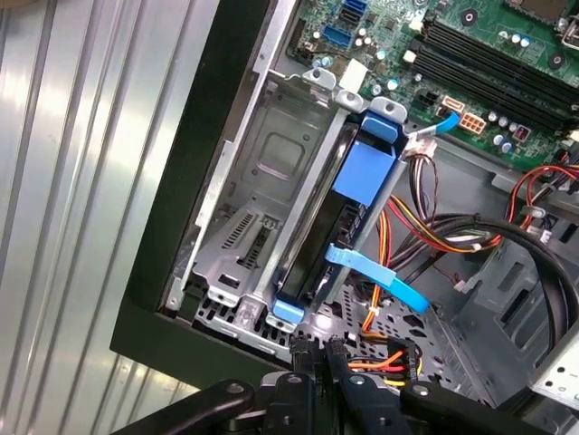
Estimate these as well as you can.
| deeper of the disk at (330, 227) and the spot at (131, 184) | spot at (131, 184) |
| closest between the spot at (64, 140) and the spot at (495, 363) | spot at (495, 363) |
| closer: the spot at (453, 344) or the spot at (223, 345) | spot at (223, 345) |
